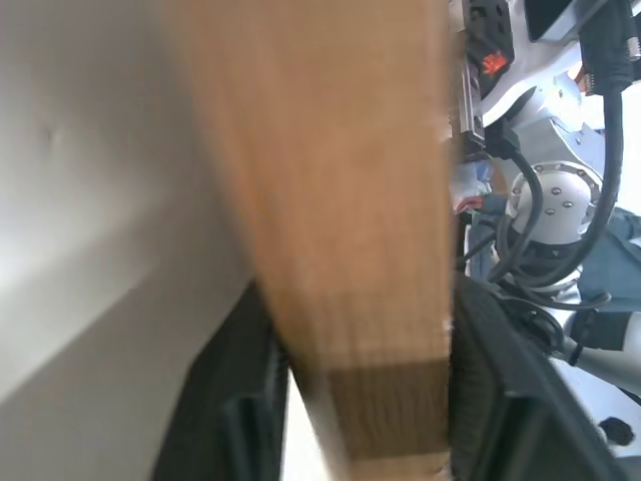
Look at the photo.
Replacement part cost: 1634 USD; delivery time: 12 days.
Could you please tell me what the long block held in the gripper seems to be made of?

It looks like wood.

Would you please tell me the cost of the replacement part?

1634 USD

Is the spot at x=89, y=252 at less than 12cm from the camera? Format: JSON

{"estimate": true}

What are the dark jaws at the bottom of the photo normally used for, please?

They are normally used for gripping and holding objects so that a robot or person can move them.

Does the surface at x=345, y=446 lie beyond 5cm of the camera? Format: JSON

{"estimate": true}

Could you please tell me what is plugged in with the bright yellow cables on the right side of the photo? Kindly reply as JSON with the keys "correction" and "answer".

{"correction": "The cables on the right side are black, not bright yellow.", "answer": "There are no bright yellow cables to describe."}

